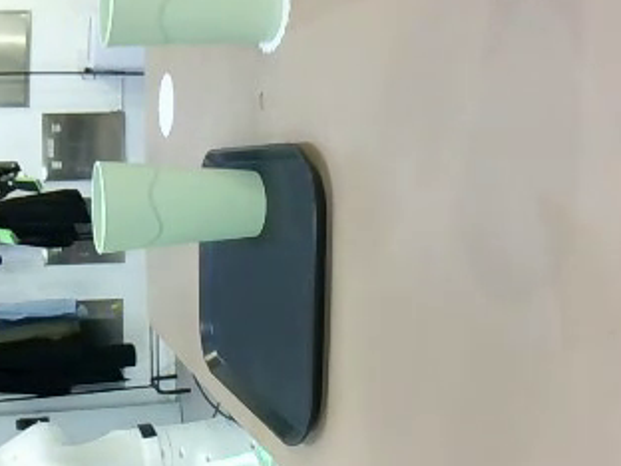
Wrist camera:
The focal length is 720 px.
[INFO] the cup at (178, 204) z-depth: 25.4 inches
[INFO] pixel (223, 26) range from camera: 24.9 inches
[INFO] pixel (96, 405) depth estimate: 172.2 inches
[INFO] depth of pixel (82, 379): 167.6 inches
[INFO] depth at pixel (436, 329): 17.2 inches
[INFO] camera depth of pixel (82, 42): 166.9 inches
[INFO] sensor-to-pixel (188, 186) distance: 25.8 inches
